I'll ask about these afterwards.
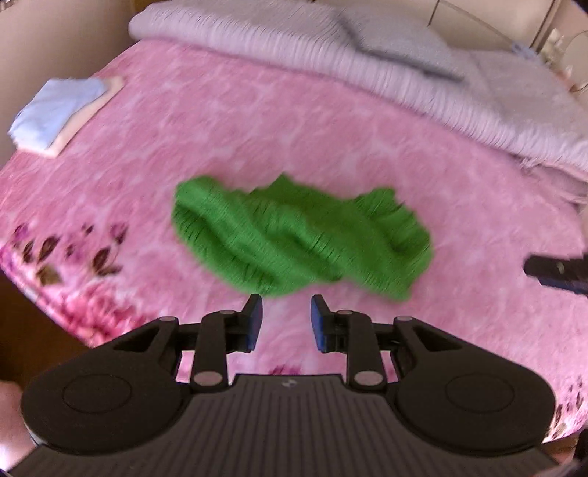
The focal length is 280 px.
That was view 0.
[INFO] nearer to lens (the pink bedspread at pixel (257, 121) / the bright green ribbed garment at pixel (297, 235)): the bright green ribbed garment
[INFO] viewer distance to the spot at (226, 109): 589 mm
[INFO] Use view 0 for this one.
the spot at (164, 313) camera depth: 373 mm
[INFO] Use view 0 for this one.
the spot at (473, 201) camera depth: 561 mm
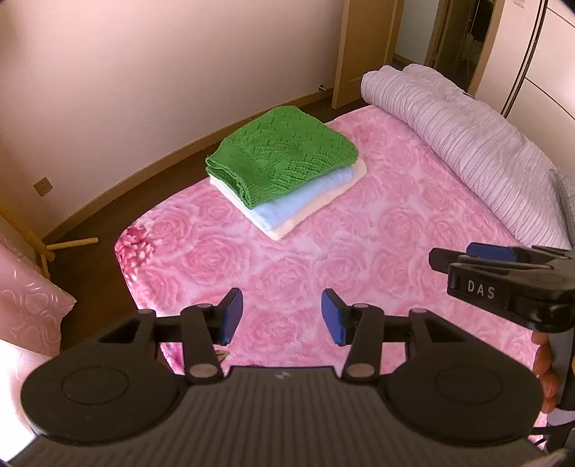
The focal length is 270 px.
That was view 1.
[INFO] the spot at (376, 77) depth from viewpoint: 792 mm
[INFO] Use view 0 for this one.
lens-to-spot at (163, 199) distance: 466 mm
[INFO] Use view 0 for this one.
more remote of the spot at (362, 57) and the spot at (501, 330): the spot at (362, 57)
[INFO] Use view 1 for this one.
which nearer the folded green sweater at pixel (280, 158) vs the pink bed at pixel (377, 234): the folded green sweater
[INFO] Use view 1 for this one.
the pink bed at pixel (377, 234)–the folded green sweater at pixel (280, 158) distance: 263 mm
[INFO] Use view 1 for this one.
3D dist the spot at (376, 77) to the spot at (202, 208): 730 mm
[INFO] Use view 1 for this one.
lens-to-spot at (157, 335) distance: 86 mm
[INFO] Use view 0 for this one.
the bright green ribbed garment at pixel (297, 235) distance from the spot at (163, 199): 270 mm
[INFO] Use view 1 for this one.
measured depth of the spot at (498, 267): 128 mm
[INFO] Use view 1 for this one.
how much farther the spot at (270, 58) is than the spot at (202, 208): 657 mm
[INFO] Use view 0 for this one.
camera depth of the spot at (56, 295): 343 mm
